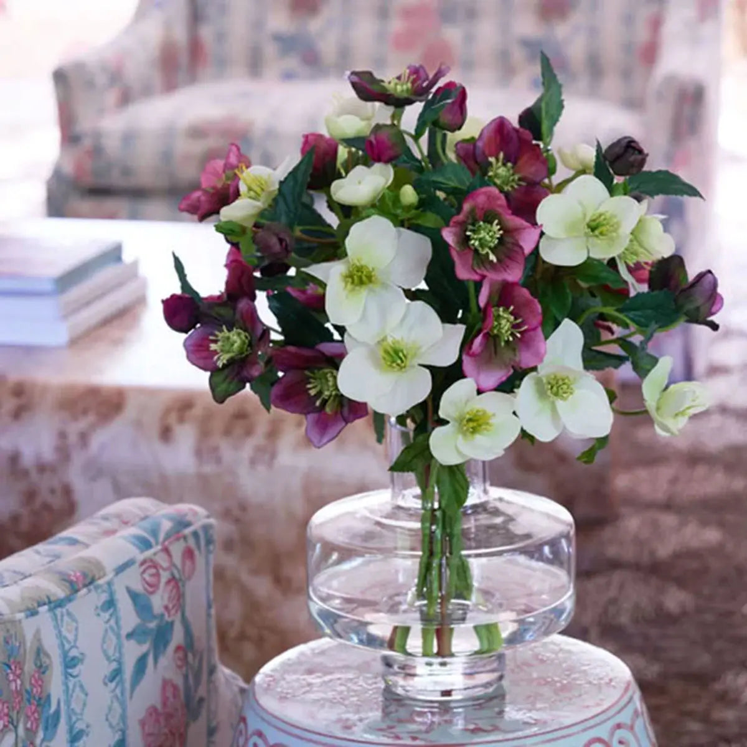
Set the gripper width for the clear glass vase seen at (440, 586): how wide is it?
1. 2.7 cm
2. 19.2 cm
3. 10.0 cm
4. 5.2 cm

2

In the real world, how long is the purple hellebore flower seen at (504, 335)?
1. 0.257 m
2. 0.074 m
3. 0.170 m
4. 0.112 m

2

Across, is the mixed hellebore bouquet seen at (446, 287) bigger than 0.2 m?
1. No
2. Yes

2

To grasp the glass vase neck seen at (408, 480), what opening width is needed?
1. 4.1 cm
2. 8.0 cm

2

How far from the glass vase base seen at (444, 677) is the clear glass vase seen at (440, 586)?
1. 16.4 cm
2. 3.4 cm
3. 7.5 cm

3

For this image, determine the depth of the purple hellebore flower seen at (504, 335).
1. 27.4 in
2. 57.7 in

2

